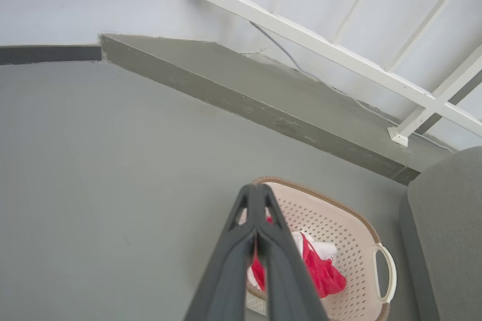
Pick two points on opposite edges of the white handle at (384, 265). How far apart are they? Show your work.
Actual size: about 10.2 cm
Edges: (382, 244), (388, 302)
Apparent size = sqrt((388 - 382)^2 + (302 - 244)^2) = 58 px
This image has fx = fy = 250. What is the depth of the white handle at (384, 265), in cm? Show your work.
Depth = focal length * actual size / apparent size = 250 * 10.2 / 58 = 44.0 cm
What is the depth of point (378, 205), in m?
0.769
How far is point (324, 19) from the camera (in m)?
0.882
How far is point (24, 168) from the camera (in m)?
0.474
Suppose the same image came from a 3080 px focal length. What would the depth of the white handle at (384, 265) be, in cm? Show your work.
Depth = focal length * actual size / apparent size = 3080 * 10.2 / 58 = 541.7 cm
